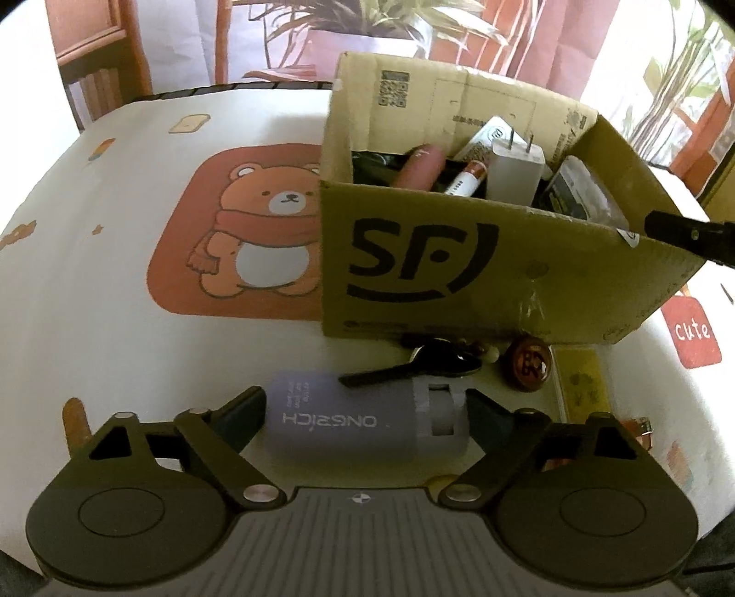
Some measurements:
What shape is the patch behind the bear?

It is a square with rounded corners.

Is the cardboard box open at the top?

Yes, the box is open and items can be seen inside it.

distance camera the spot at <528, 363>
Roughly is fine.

170 millimeters.

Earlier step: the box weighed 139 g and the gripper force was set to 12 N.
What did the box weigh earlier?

The box weighed 139 g.

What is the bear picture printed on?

The bear picture is printed on the white table covering.

